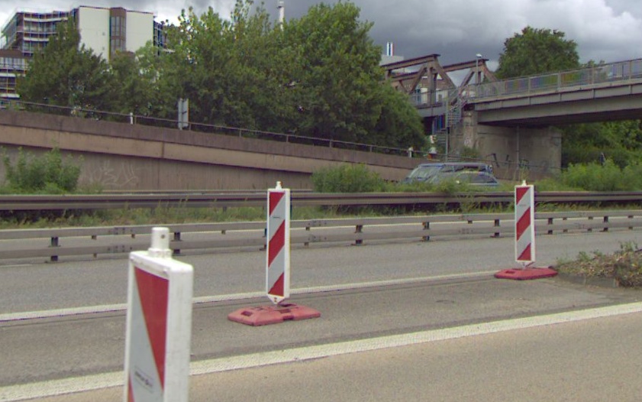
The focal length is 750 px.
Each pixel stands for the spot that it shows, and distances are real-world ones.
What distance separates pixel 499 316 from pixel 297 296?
1977 mm

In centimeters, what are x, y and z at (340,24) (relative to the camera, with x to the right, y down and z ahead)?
(128, -1265, 5614)

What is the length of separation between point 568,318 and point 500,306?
0.68 metres

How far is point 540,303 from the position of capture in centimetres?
859

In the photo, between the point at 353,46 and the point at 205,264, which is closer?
the point at 205,264

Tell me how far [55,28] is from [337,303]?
36.3m

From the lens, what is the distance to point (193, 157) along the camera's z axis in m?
31.5

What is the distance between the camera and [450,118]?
59.5m

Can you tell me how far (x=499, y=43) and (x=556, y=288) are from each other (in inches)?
2663

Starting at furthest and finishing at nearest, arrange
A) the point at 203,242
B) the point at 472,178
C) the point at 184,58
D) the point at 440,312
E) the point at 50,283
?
the point at 184,58 → the point at 472,178 → the point at 203,242 → the point at 50,283 → the point at 440,312

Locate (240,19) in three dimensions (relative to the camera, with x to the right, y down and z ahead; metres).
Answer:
(-5.51, -11.82, 50.29)

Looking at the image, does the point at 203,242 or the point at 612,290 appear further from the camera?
the point at 203,242

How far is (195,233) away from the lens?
1487 cm

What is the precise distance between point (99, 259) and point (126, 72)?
122ft

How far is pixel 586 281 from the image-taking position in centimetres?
1031

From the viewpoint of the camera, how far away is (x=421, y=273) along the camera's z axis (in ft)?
35.0

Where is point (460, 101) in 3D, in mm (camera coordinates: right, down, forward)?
(10678, -7537, 60853)

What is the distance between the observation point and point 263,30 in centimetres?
5426

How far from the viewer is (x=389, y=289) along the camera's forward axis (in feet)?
30.2

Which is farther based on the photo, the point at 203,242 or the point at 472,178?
the point at 472,178

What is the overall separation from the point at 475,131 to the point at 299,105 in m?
13.3

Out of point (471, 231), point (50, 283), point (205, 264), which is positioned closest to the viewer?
point (50, 283)

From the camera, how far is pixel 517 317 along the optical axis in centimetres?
770
